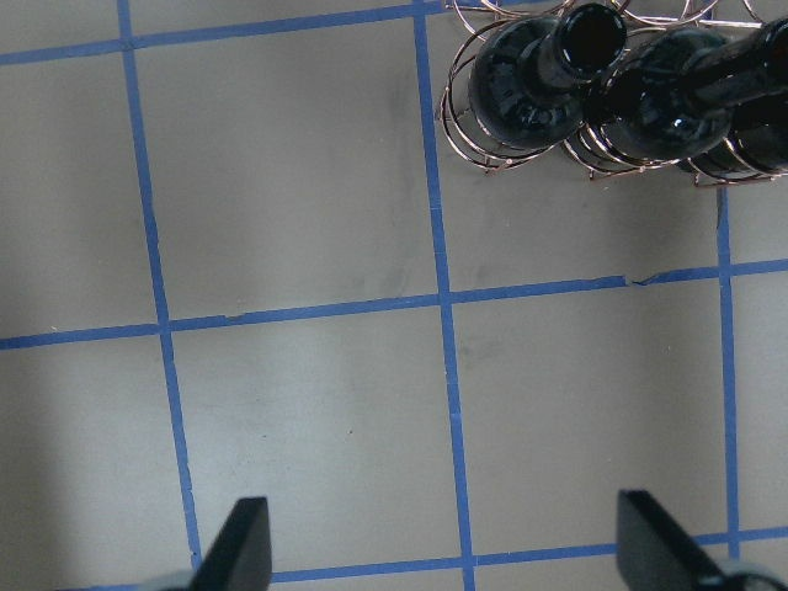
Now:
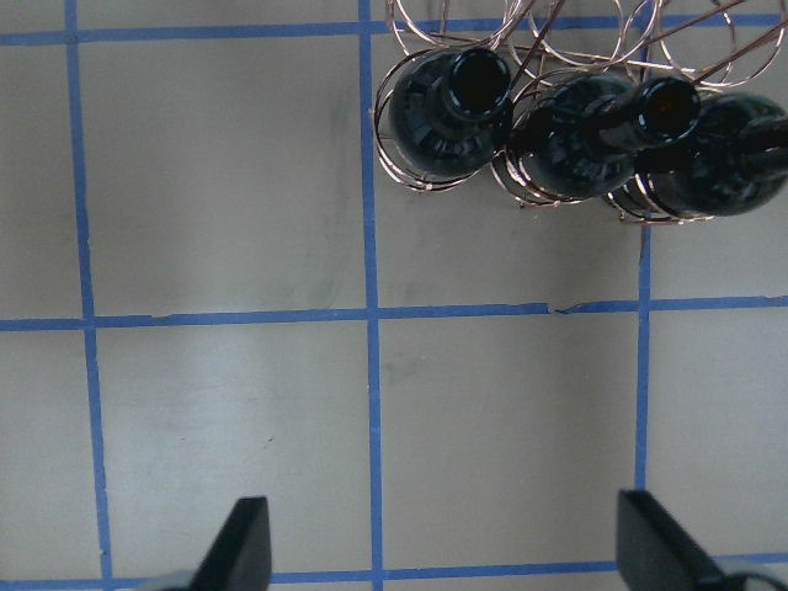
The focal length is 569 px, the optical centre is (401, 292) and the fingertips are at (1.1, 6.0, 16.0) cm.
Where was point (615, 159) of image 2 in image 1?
[713, 114]
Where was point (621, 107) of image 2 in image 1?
[736, 56]
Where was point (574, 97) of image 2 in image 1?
[663, 56]
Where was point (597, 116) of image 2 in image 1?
[694, 73]
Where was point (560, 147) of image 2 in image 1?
[652, 108]
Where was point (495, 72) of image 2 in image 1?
[612, 26]
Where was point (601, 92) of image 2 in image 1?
[693, 48]
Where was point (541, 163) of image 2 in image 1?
[630, 125]
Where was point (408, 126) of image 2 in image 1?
[493, 98]
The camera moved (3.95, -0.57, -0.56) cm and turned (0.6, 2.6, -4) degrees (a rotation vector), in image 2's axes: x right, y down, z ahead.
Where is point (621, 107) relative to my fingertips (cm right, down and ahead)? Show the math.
Match in image 1: (736, 56)
Lens distortion: small
With the camera's turn undone = (736, 56) rotated by (-0.6, -2.6, 4) degrees = (716, 91)
Parallax in x = 716 - 621 = 95 px
Pixels from centre = 716 - 401 = 315 px
Depth = (focal length · move right - pixels from centre · move ahead) / parallax = (569 · 3.95 - 315 · (-0.56)) / 95 = (2247.55 - (-176.4)) / 95 = 2423.95 / 95 = 25.5 cm
Right of the camera = (x - centre x) · depth / focal length = (621 - 401) · 25.5 / 569 = 9.9 cm
Down from the camera = (y - centre y) · depth / focal length = (107 - 292) · 25.5 / 569 = -8.3 cm
Offset = (right, down, depth) - fingertips = (9.9, -8.3, 25.5) - (1.1, 6.0, 16.0) = (8.8, -14.3, 9.5) cm
Between the fingers? no
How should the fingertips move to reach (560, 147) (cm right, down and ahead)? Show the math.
Match in image 1: (652, 108)
Lens distortion: small
With the camera's turn undone = (652, 108) rotated by (-0.6, -2.6, 4) degrees = (633, 135)
Parallax in x = 633 - 560 = 73 px
Pixels from centre = 633 - 401 = 232 px
Depth = (focal length · move right - pixels from centre · move ahead) / parallax = (569 · 3.95 - 232 · (-0.56)) / 73 = (2247.55 - (-129.92)) / 73 = 2377.47 / 73 = 32.6 cm
Right of the camera = (x - centre x) · depth / focal length = (560 - 401) · 32.6 / 569 = 9.1 cm
Down from the camera = (y - centre y) · depth / focal length = (147 - 292) · 32.6 / 569 = -8.3 cm
Offset = (right, down, depth) - fingertips = (9.1, -8.3, 32.6) - (1.1, 6.0, 16.0) = (8.0, -14.3, 16.6) cm
Between the fingers? no
